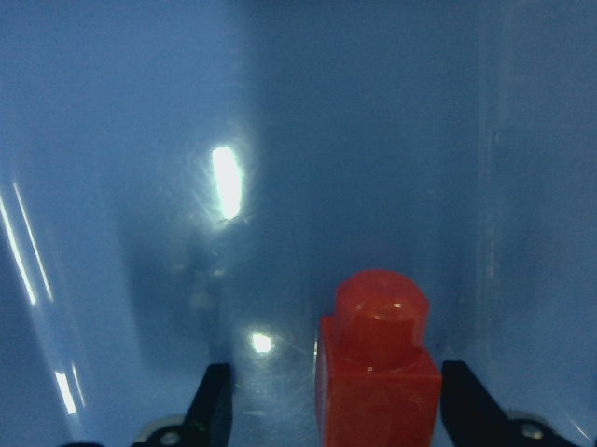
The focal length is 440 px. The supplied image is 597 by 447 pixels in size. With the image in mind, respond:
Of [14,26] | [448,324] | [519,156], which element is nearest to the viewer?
[14,26]

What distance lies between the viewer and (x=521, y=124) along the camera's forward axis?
143 mm

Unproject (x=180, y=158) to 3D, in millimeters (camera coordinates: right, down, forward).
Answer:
(-40, -21, 140)

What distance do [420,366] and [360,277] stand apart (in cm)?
3.4

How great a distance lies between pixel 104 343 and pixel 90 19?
113mm

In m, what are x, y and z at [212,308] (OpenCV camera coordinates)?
(-0.035, 0.032, 0.161)

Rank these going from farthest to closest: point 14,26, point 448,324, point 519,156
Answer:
1. point 448,324
2. point 519,156
3. point 14,26

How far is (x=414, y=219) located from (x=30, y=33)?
0.436 ft

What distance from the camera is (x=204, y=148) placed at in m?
0.139

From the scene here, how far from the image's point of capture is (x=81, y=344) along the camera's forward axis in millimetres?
163

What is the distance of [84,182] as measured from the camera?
14.1 centimetres

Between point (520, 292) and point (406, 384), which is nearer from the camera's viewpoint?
point (406, 384)

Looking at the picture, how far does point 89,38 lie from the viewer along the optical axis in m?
0.126

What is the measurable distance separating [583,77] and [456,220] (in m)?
0.059

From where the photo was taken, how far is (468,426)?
0.124 meters

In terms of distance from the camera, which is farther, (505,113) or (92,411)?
(92,411)

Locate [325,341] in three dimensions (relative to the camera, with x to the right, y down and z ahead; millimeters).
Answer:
(6, 39, 144)

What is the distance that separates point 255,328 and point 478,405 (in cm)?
8.0

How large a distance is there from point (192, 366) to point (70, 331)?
0.047 metres

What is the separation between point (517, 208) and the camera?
15.4cm

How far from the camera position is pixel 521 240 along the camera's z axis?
158 millimetres

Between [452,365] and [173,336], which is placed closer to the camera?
[452,365]

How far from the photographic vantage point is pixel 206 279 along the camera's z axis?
15.6 cm
